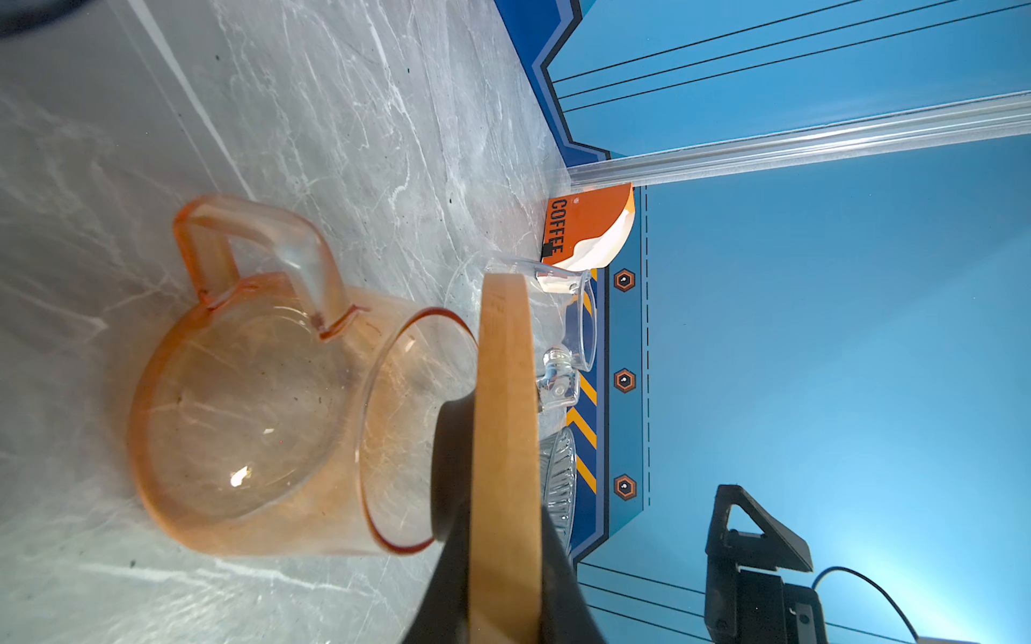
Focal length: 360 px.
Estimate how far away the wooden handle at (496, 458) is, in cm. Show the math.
Physical size ≈ 1.2 cm
Opposite edges: (472, 458), (538, 459)
Size in the image = √((538 − 472)² + (459 − 458)²) = 66 px
Distance = focal length × physical size ÷ size in the image = 360 × 1.2 ÷ 66 = 6.5 cm
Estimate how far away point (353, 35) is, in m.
0.205
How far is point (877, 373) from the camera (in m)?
0.594
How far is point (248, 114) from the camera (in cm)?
15.1
